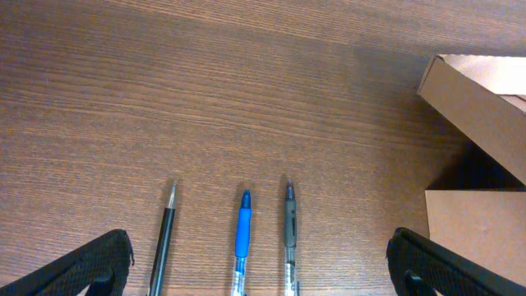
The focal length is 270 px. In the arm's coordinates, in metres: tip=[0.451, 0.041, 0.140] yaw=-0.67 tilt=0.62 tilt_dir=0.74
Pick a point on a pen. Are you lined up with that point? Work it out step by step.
Pen: at (245, 210)
Going straight down, the gripper lands at: (244, 212)
Error right in the image ≈ 0.000 m
Error up in the image ≈ 0.001 m
Image right, in the arm's axes = (cos(yaw), sin(yaw)) = (cos(-0.67), sin(-0.67)) = (0.784, -0.621)
Image up, in the arm's axes = (-sin(yaw), cos(yaw)) = (0.621, 0.784)
Move = error right × image right + error up × image up = 0.000 × (0.784, -0.621) + 0.001 × (0.621, 0.784) = (0.001, 0.001) m
New position = tip + move = (0.451, 0.041) + (0.001, 0.001) = (0.452, 0.042) m
Length of the move = √(0.001² + 0.001²) = 0.001 m
Lined up (within 0.02 m)? 0.001 < 0.02, so yes
